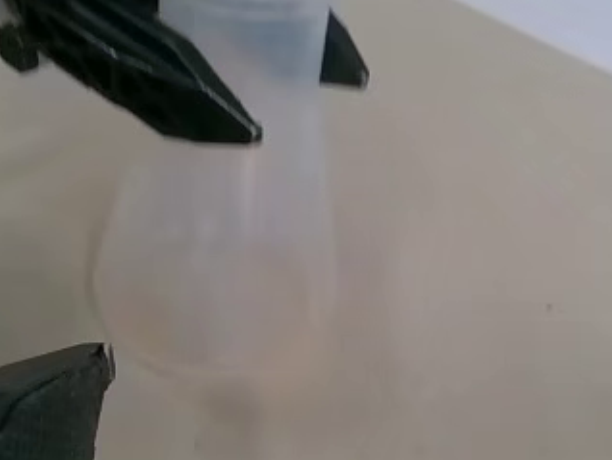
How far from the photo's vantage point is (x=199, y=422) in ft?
0.839

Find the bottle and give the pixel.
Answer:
(214, 272)

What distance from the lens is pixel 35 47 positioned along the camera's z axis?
0.228 metres

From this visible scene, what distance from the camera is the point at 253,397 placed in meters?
0.270

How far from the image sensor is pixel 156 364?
0.274 meters

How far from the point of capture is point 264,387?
0.274m

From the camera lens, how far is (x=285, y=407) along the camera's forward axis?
0.879 ft

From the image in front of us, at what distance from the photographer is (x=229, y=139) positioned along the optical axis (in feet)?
0.668

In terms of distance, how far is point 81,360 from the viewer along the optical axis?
3.69 inches
